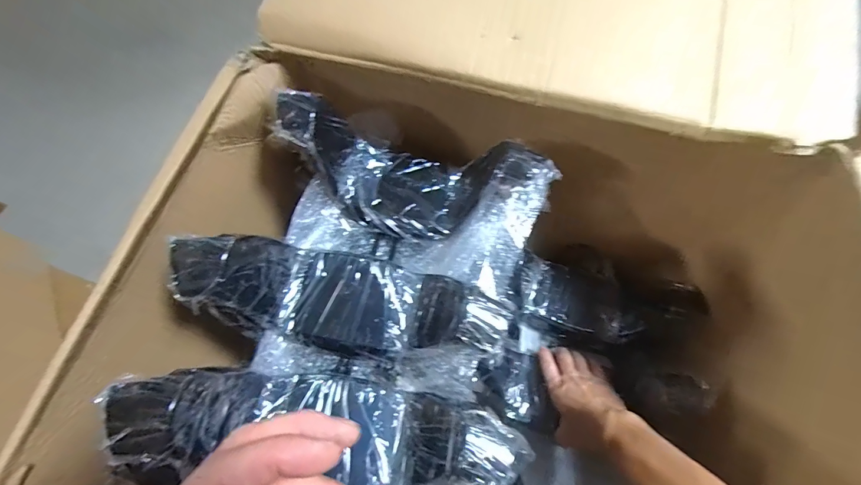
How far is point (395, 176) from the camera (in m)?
0.38
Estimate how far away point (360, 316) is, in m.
0.32
